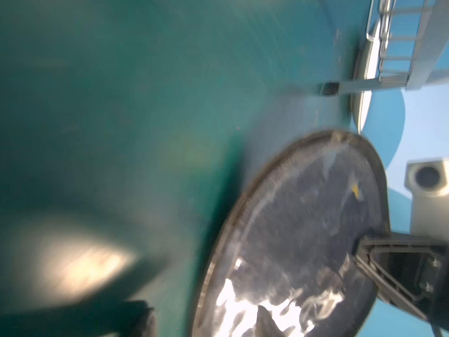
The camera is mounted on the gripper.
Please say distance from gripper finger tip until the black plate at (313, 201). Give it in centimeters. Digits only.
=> 10.3
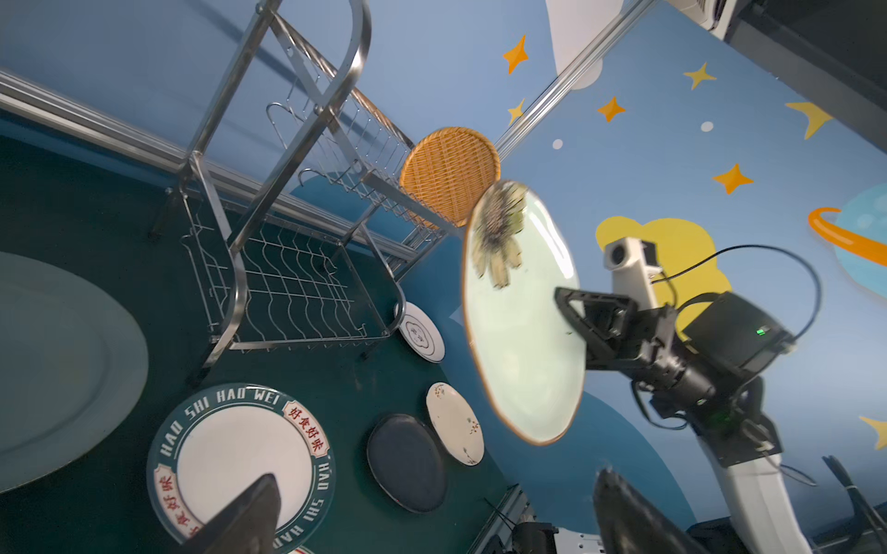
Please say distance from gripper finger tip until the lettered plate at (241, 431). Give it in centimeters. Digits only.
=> 37.5
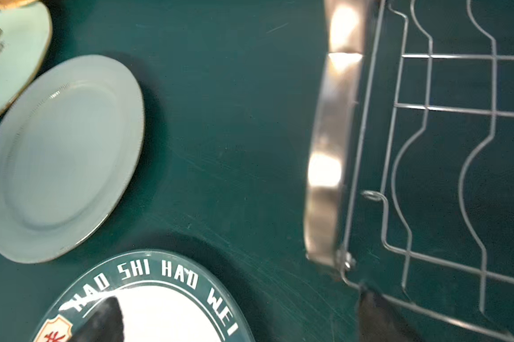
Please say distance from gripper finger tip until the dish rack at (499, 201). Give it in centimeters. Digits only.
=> 20.6
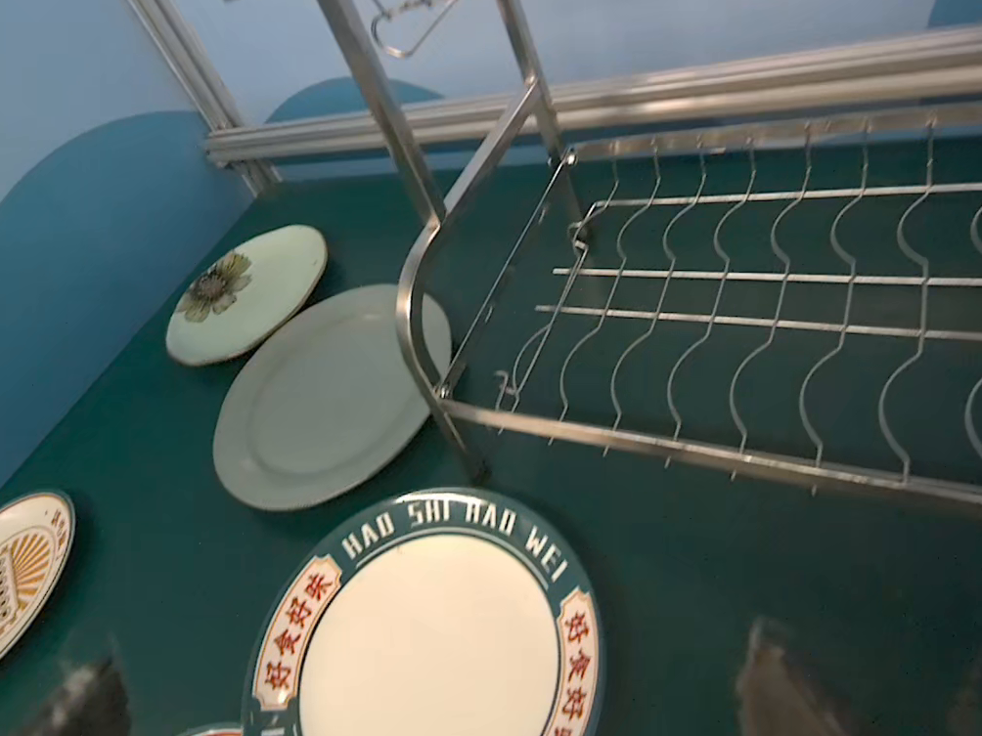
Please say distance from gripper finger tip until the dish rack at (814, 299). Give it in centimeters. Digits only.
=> 43.0
